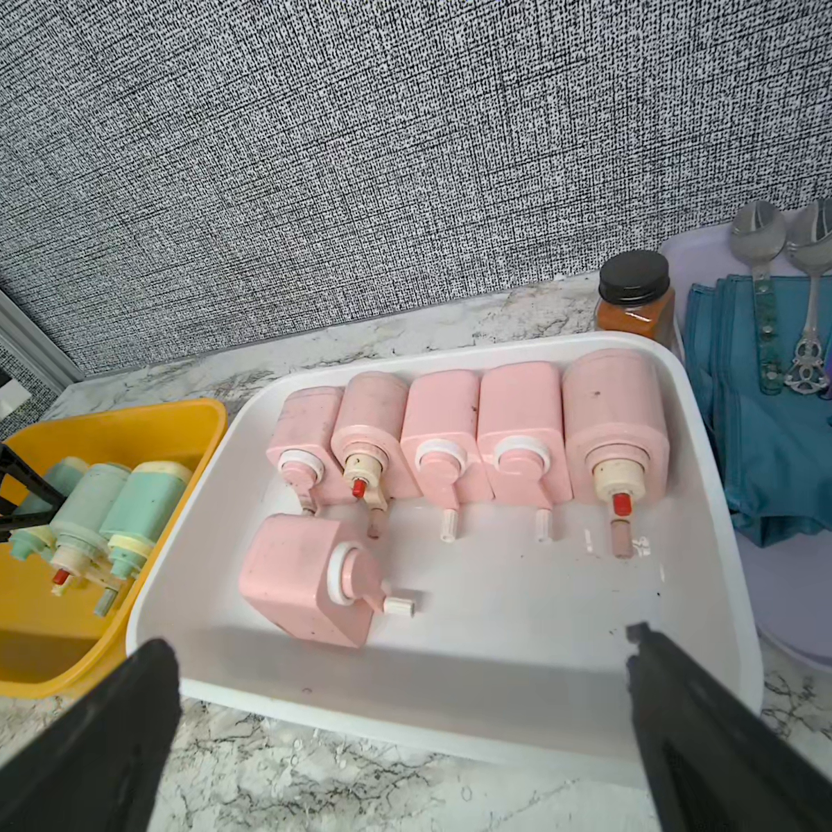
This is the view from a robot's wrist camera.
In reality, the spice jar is 5 cm wide.
